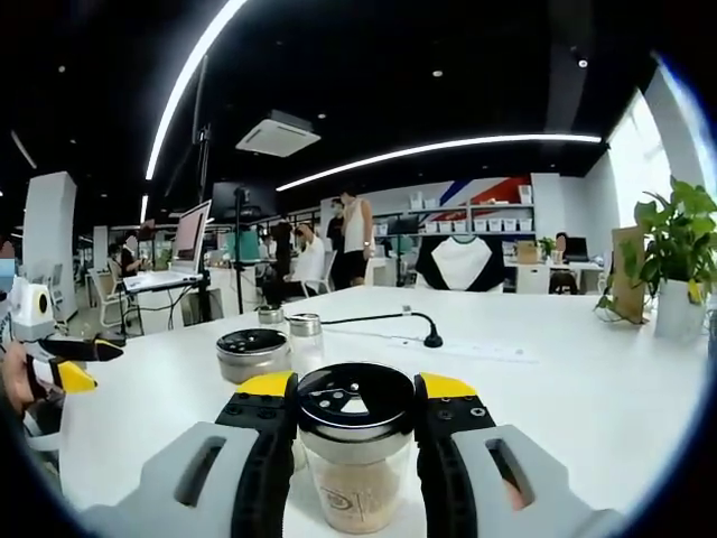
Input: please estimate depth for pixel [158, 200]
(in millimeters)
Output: Pixel [158, 200] sits about 3625 millimeters away.
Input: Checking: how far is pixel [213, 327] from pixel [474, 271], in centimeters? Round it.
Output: My estimate is 110 centimeters.
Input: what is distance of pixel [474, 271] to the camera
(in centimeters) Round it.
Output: I'd estimate 107 centimeters.
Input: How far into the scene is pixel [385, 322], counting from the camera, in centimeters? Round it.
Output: 58 centimeters from the camera.
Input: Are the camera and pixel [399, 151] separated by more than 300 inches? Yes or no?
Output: No.
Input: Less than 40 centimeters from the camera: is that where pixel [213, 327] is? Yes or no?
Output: No.
